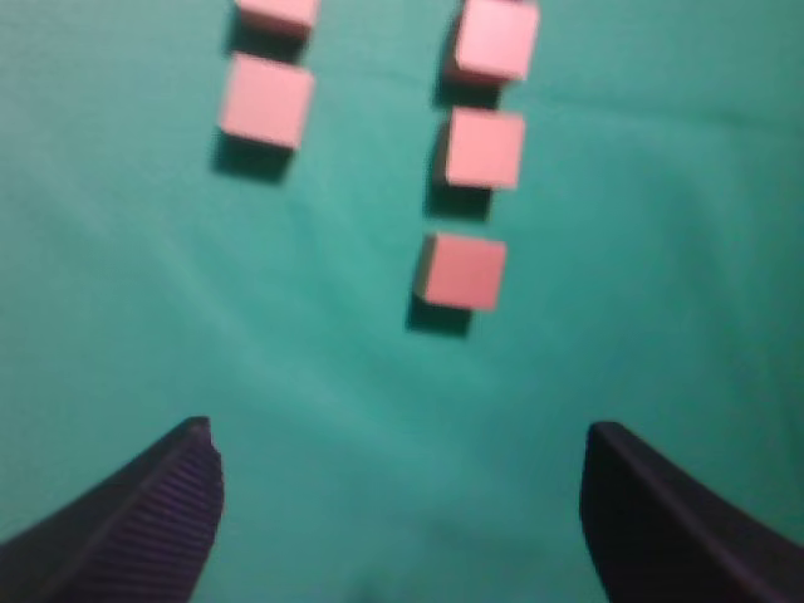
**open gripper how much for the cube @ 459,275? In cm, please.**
3.7

